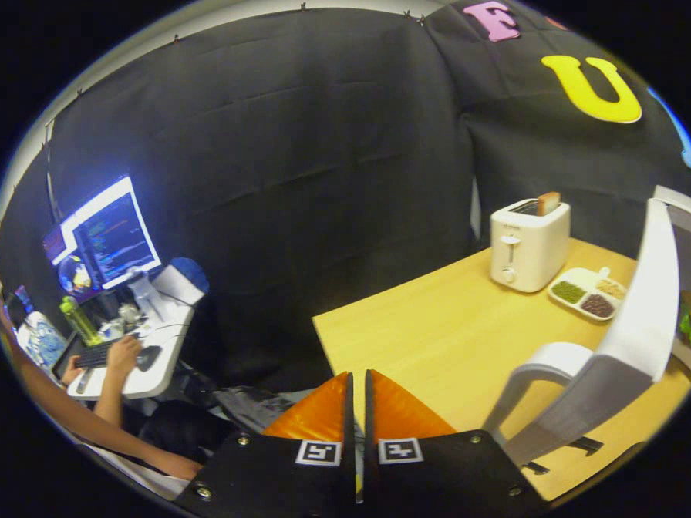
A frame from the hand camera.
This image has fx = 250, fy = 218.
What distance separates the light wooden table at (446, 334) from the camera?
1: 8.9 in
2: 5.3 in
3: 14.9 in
3

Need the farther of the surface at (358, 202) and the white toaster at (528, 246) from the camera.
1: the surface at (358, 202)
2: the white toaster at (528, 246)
1

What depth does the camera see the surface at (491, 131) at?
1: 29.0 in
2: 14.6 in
1

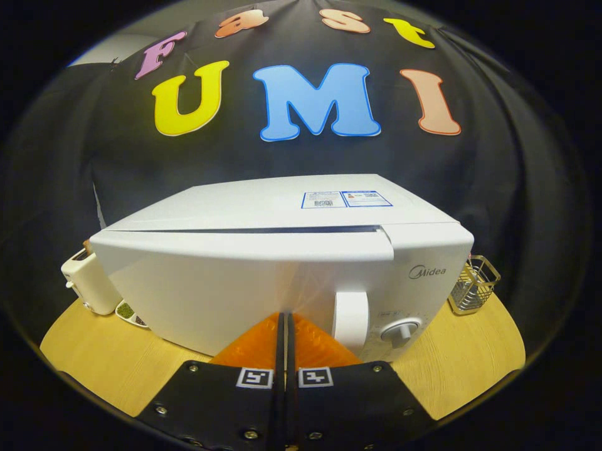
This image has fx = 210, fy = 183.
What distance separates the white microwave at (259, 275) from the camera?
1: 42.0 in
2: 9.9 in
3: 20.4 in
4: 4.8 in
4

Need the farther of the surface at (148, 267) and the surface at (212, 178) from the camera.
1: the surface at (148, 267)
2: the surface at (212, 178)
2

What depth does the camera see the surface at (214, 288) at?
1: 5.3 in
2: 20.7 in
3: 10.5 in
1

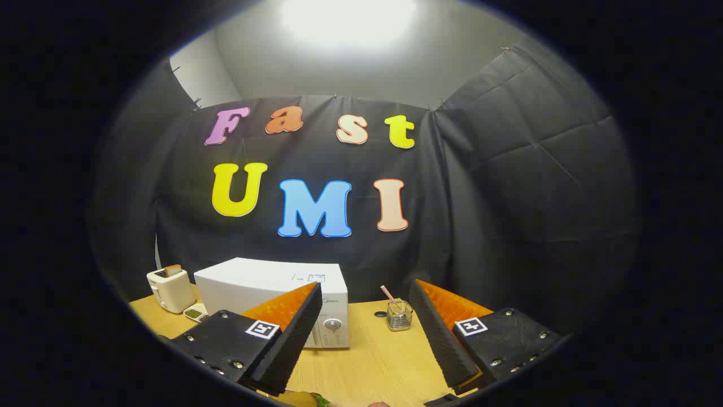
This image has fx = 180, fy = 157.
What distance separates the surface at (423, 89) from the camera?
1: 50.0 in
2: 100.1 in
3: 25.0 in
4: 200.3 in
1

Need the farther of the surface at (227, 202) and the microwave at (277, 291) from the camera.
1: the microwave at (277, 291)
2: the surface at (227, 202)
2

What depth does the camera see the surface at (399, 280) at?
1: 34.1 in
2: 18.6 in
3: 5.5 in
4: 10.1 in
1

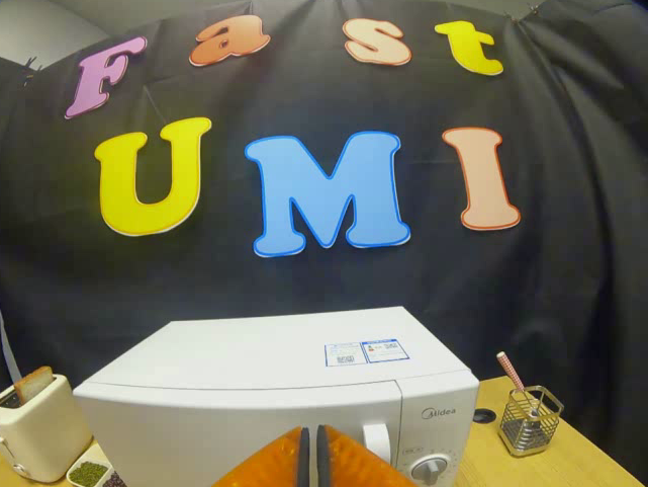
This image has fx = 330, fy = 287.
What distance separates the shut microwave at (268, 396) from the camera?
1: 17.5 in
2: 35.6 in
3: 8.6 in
3

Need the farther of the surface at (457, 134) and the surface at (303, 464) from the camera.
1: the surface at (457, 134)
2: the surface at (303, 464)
1

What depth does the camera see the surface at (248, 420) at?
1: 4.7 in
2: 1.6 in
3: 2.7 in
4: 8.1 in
4

